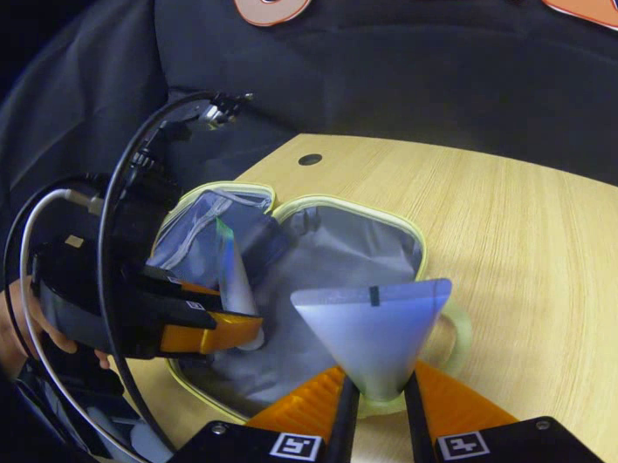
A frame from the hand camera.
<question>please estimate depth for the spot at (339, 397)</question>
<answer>10.2 centimeters</answer>
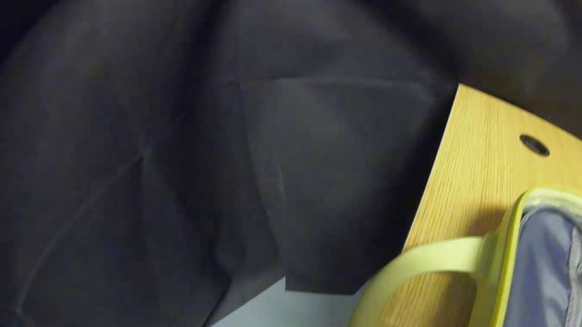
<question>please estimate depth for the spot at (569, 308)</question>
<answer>10.0 centimeters</answer>
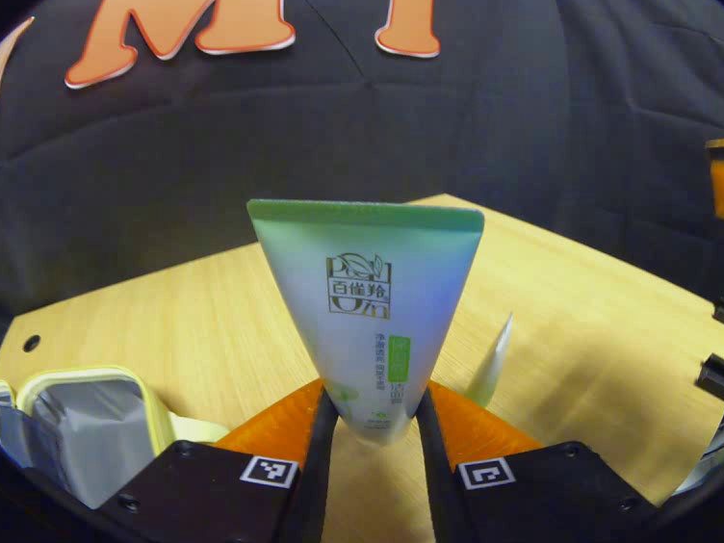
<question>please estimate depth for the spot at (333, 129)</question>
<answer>51.9 centimeters</answer>
